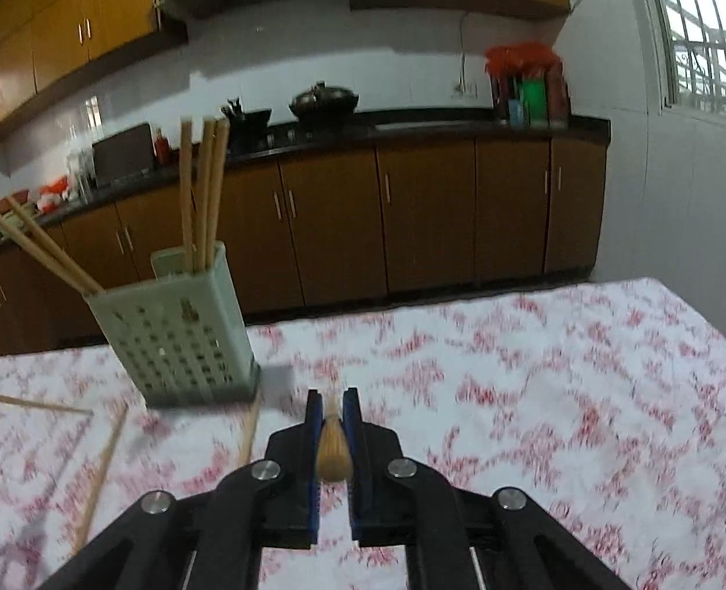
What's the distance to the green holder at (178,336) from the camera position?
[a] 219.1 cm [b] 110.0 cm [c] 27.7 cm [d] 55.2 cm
[c] 27.7 cm
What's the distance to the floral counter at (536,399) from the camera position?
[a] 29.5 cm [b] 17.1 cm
[a] 29.5 cm
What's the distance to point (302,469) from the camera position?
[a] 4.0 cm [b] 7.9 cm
[b] 7.9 cm
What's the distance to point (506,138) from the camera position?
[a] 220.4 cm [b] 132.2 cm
[b] 132.2 cm
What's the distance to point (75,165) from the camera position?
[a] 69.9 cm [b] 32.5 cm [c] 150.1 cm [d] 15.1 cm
[c] 150.1 cm
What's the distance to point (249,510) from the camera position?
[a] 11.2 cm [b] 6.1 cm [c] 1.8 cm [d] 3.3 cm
[b] 6.1 cm
